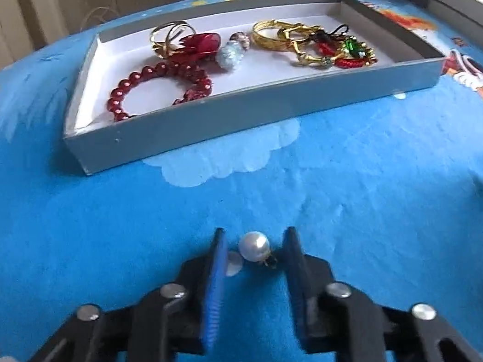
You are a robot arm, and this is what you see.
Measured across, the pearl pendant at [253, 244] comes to 1.4 cm.
